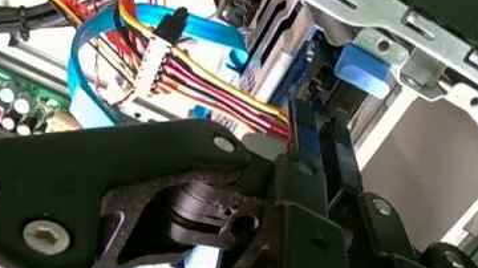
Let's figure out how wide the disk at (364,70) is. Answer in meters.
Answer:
0.010 m.
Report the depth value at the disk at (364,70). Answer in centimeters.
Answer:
15.2 cm.
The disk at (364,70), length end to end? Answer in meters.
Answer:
0.018 m.
